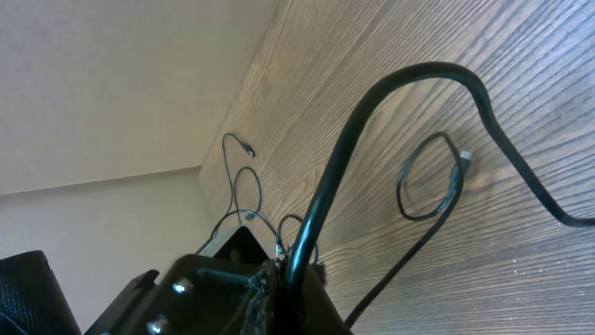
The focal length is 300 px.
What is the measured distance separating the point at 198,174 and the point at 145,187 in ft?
0.506

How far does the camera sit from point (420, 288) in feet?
1.216

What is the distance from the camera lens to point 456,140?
12.02 inches

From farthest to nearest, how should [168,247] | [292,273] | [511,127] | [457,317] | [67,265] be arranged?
[168,247], [67,265], [457,317], [511,127], [292,273]

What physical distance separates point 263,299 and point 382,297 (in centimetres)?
41.1

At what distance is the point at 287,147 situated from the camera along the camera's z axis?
1.763 ft

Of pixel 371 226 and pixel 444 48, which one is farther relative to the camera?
pixel 371 226

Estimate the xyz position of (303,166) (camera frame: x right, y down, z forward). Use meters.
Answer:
(0.015, 0.000, 0.511)

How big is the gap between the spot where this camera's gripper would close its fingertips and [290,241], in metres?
0.503

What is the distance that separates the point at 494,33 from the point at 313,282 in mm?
293

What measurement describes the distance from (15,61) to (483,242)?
0.605 meters

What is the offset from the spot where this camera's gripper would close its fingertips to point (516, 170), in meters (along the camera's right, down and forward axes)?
(0.199, -0.031, 0.174)

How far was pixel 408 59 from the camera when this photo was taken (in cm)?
32.9

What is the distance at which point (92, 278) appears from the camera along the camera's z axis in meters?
0.711

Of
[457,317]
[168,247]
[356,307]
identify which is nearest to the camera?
[457,317]

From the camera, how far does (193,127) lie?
70.2 cm

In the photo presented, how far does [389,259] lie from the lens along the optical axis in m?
0.402

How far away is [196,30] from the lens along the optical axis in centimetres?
46.6

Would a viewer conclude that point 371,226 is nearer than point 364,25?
No

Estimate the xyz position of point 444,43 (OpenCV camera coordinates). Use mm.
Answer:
(149, -121, 297)

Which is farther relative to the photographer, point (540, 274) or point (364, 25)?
point (364, 25)

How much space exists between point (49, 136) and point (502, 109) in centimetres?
68.0

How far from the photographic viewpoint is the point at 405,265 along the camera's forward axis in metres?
0.382

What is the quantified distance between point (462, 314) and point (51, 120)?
66.8 centimetres

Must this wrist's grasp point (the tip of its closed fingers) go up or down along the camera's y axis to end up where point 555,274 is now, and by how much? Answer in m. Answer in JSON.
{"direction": "down", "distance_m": 0.059}

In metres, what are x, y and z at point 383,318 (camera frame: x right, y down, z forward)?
(0.127, 0.219, 0.430)

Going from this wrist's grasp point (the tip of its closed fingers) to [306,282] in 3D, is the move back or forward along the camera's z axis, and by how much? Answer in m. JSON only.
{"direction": "back", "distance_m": 0.018}
